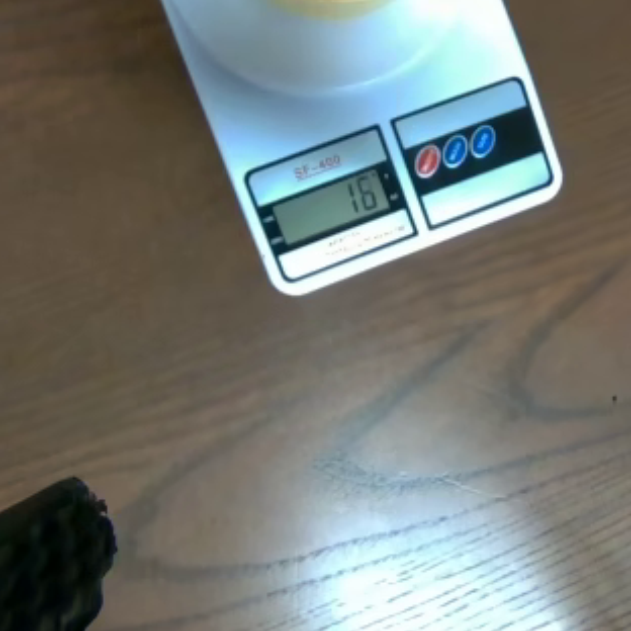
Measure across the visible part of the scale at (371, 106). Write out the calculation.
Physical size ≈ 15.0 cm
Opposite edges: (209, 121), (504, 9)
Size in the image = √((504 − 209)² + (121 − 9)²) = 316 px
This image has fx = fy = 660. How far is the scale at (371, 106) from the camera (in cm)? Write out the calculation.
Depth = focal length × physical size / size in the image = 660 × 15.0 / 316 = 31.3 cm
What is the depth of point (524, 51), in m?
0.339
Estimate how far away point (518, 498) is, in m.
0.334
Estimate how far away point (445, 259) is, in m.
0.333
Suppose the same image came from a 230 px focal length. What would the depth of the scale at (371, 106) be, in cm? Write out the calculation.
Depth = focal length × physical size / size in the image = 230 × 15.0 / 316 = 10.9 cm
